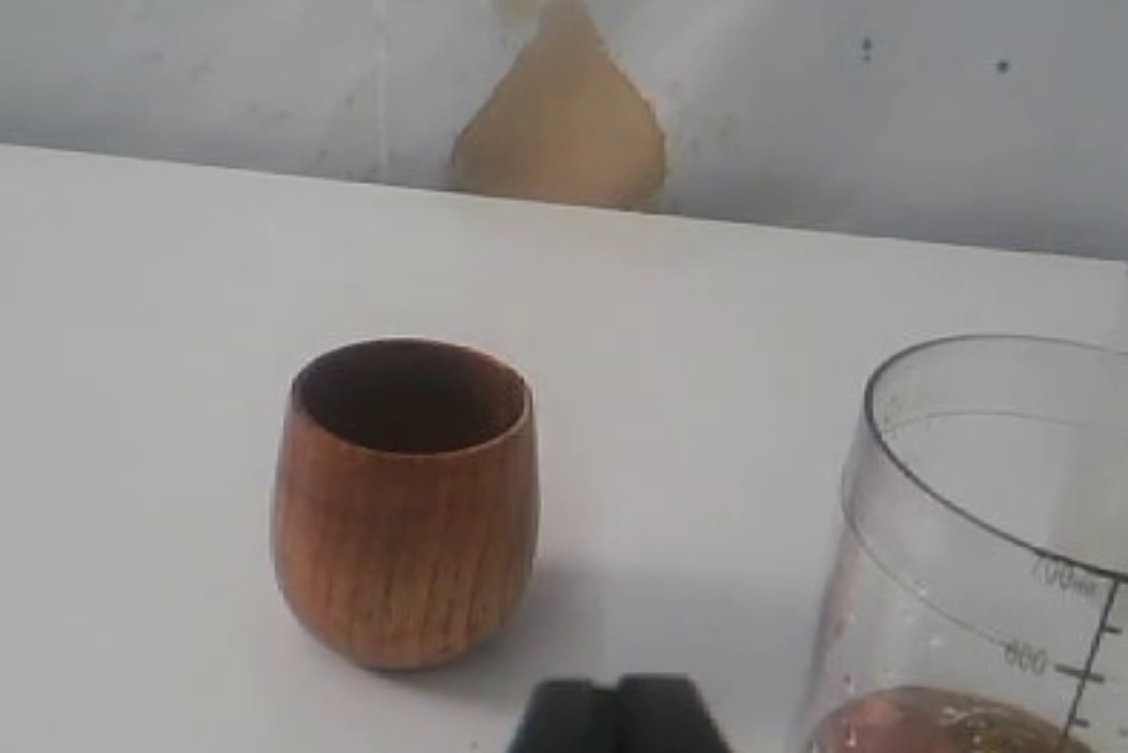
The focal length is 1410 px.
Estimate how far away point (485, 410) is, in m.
0.406
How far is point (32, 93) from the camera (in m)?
0.736
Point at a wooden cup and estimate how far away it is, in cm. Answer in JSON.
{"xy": [407, 465], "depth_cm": 34.2}
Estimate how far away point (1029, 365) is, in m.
0.294
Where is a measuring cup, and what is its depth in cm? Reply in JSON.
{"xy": [1037, 714], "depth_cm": 24.2}
